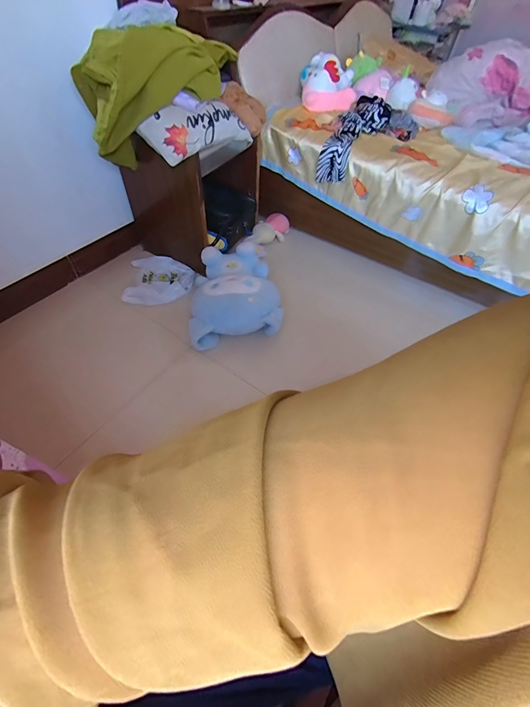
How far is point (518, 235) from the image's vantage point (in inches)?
45.51

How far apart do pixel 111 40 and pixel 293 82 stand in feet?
3.290

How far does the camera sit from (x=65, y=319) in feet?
3.984

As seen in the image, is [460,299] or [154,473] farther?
[460,299]

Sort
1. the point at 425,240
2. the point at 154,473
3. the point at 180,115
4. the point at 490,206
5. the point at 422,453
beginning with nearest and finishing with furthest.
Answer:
the point at 422,453 → the point at 154,473 → the point at 180,115 → the point at 490,206 → the point at 425,240

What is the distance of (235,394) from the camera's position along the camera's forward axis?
125.1 centimetres

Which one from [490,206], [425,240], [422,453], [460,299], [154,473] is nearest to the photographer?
[422,453]

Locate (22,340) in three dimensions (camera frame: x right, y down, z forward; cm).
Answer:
(-85.5, -4.6, 112.3)

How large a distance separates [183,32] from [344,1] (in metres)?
1.619

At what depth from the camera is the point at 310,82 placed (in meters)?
1.544

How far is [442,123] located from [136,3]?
4.437 ft

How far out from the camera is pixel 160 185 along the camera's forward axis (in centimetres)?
124.5

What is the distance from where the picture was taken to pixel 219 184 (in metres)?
1.350

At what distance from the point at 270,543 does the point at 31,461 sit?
2.108 ft

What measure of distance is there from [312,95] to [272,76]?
0.212 metres

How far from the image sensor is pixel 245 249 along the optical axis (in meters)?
1.324

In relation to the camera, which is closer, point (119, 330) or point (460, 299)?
point (119, 330)

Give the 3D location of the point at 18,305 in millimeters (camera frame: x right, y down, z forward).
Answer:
(-964, -186, 1248)

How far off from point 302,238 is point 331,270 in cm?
23.5

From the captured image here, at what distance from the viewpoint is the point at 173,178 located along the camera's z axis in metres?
1.182

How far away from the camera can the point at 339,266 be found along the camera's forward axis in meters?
1.670

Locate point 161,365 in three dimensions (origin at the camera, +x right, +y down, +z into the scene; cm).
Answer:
(-39.4, 4.8, 121.9)

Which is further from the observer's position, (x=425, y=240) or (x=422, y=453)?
(x=425, y=240)
